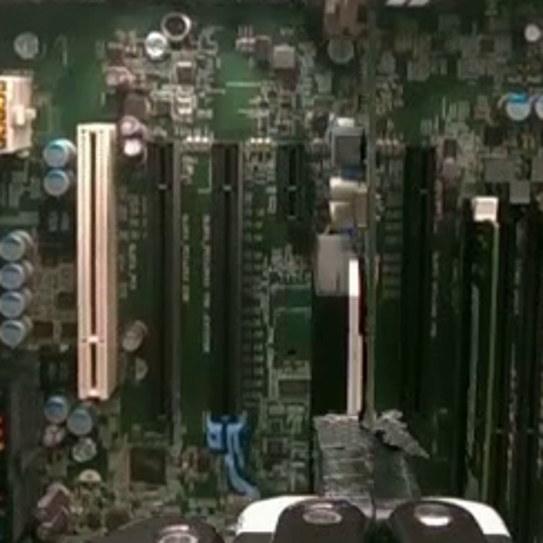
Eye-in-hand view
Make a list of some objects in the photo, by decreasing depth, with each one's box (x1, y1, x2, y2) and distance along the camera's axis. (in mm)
1. black memory slot: [396, 145, 436, 421]; 285 mm
2. black memory slot: [485, 205, 525, 523]; 283 mm
3. black memory slot: [145, 142, 182, 423]; 278 mm
4. black memory slot: [209, 145, 245, 416]; 277 mm
5. black memory slot: [458, 220, 501, 503]; 276 mm
6. white PCI slot: [76, 122, 118, 401]; 268 mm

